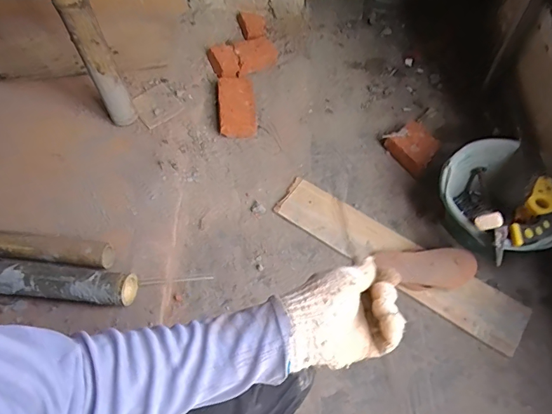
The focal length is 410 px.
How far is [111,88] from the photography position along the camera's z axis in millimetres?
1046

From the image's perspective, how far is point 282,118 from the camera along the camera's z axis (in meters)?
1.224

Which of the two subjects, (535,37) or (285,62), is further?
(285,62)

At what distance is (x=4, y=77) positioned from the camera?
1.311 metres

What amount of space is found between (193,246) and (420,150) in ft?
2.113

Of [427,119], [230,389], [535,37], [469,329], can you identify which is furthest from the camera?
[427,119]

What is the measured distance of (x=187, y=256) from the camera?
101.5 centimetres

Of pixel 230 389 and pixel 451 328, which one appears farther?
pixel 451 328

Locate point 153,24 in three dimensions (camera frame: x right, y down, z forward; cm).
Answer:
(-39.6, -59.0, 131.3)

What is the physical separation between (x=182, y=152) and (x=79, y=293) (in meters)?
0.460

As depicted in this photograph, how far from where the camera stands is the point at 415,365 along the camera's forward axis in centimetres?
85.4

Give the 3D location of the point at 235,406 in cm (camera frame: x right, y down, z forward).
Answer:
(-4.4, 21.8, 44.5)

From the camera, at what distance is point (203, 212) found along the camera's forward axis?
3.494 feet

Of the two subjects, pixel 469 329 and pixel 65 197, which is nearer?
pixel 469 329

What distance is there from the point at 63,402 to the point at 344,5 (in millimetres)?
1411

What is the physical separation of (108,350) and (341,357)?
19.8 cm

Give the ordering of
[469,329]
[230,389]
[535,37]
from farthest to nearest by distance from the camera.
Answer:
1. [535,37]
2. [469,329]
3. [230,389]

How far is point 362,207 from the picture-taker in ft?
3.514

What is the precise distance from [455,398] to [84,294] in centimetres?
78.4

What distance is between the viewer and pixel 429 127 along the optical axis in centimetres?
119.7

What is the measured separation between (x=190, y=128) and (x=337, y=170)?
17.21 inches

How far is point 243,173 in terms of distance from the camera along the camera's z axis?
1127 mm

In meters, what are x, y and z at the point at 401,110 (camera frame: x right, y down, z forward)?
(0.371, -0.284, 1.215)
